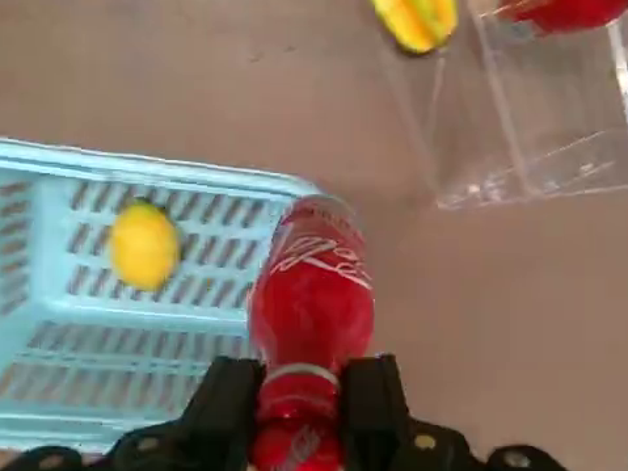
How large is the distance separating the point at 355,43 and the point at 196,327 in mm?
346

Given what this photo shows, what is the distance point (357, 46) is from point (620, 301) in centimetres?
45.4

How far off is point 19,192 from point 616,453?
0.800m

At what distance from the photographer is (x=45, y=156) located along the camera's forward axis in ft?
1.135

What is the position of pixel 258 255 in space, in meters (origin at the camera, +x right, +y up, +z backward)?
(-0.060, -0.021, -0.560)

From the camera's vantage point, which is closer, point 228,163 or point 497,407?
point 228,163

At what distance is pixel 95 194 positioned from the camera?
1.732ft

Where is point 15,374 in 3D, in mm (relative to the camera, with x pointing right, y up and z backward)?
(-261, -121, -455)

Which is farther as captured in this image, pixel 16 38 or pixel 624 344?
pixel 624 344

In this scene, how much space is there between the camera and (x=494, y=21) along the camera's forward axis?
1.700ft

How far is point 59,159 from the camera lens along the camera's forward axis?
13.67 inches

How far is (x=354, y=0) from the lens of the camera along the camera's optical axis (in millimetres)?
501

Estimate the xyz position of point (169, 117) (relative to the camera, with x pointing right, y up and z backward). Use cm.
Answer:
(-14.6, 12.0, -51.6)

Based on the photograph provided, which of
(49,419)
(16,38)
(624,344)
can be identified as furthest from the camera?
(624,344)

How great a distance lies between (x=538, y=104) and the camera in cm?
54.6

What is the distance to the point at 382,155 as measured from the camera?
0.546m

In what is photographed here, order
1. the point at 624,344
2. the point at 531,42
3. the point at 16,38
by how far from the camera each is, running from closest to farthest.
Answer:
the point at 16,38
the point at 531,42
the point at 624,344

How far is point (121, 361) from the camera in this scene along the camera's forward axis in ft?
1.622

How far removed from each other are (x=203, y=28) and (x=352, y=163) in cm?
20.1

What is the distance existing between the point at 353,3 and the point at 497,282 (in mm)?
355

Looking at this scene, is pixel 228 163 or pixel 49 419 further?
pixel 228 163

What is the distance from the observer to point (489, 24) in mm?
519

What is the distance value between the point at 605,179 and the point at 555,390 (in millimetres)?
279
